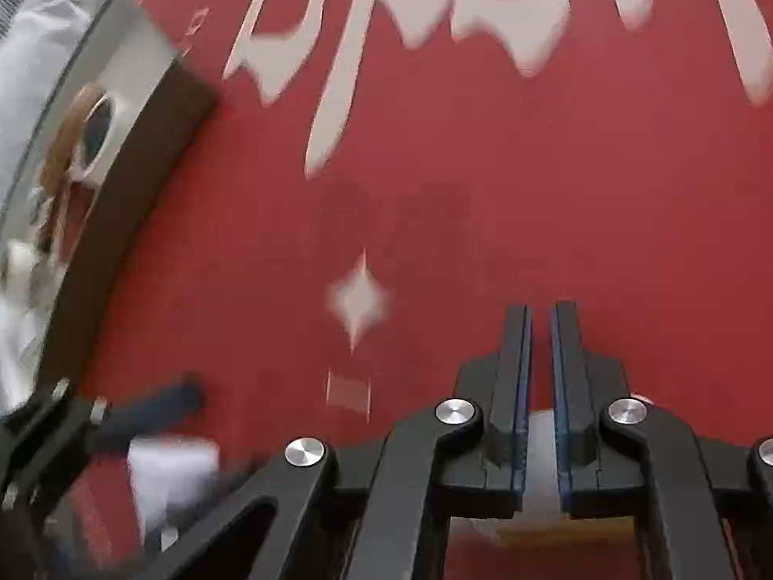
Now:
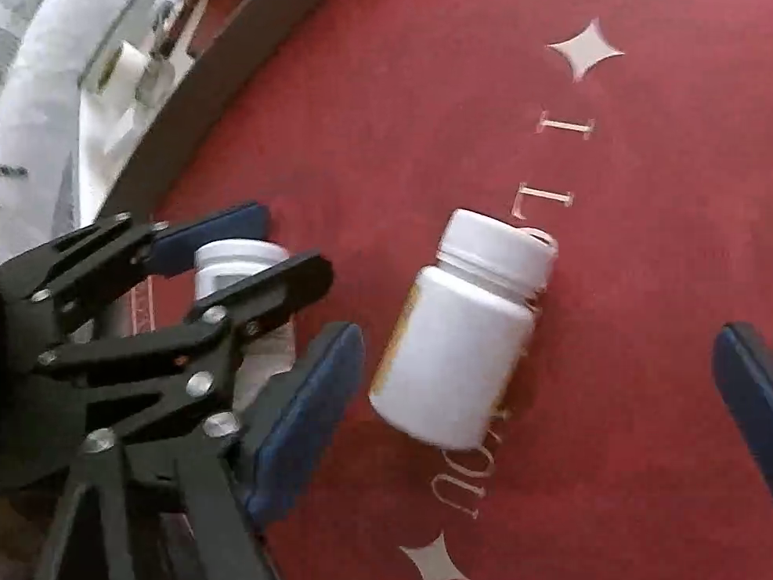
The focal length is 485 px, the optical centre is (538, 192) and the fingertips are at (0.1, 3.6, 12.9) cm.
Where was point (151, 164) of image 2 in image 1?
[56, 369]
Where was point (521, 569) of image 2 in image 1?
out of view
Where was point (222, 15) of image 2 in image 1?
[75, 225]
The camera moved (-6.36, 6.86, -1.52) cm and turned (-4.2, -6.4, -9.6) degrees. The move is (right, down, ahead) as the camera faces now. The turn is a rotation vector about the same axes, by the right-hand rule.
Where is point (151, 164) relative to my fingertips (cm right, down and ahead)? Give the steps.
Match in image 1: (56, 369)
Lens distortion: too large to triangulate
Depth by eye ≈ 20.0 cm
Right of the camera ≈ -20.9 cm
Down from the camera ≈ -1.5 cm
From the fingertips = (right, down, depth) − fingertips = (-20.9, -1.5, 20.0) − (0.1, 3.6, 12.9) = (-21.0, -5.1, 7.1) cm
Between the fingers? no
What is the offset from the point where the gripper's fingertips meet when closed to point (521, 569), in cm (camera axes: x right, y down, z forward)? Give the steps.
Match in image 1: out of view, so can't triangulate
Depth by eye ≈ 12.1 cm
Right of the camera ≈ -0.5 cm
Down from the camera ≈ 12.1 cm
From the fingertips = (right, down, depth) − fingertips = (-0.5, 12.1, 12.1) − (0.1, 3.6, 12.9) = (-0.6, 8.5, -0.8) cm
Between the fingers? no
